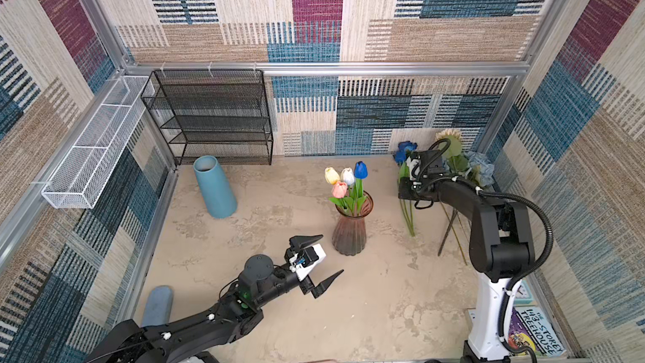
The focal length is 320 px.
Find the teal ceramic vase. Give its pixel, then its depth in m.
(221, 202), 1.006 m
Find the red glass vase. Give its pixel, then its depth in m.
(349, 235), 1.020 m
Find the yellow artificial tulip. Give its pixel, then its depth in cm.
(329, 173), 76.9 cm
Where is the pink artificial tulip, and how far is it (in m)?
(339, 189), 0.742 m
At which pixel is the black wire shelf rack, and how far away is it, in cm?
(223, 115), 113.0 cm
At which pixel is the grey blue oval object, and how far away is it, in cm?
(158, 308), 83.8 cm
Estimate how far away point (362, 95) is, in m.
1.086
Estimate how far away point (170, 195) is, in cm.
114.3
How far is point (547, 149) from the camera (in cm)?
91.8
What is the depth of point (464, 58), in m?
0.988
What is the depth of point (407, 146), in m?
1.216
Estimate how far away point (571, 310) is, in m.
0.852
